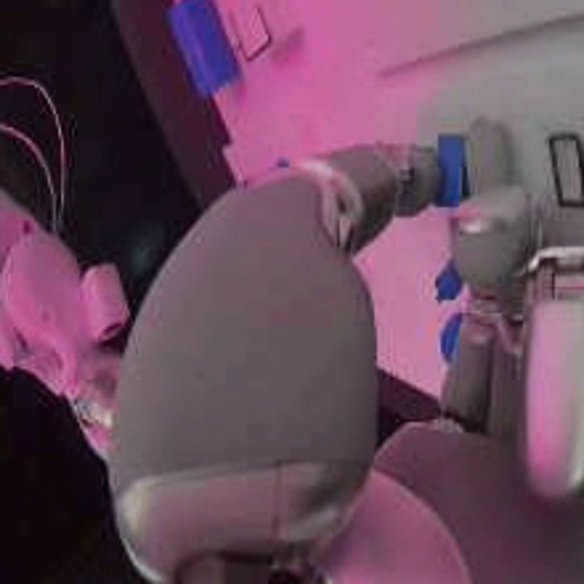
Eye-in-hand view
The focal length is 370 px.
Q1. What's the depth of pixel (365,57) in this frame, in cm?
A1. 14.3 cm

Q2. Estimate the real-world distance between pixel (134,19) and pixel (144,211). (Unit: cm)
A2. 29.9 cm

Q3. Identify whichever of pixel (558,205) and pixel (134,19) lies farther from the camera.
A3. Pixel (134,19)

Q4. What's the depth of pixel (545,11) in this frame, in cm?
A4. 7.0 cm

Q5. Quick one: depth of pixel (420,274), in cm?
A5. 21.4 cm

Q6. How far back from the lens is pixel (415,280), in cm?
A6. 22.2 cm

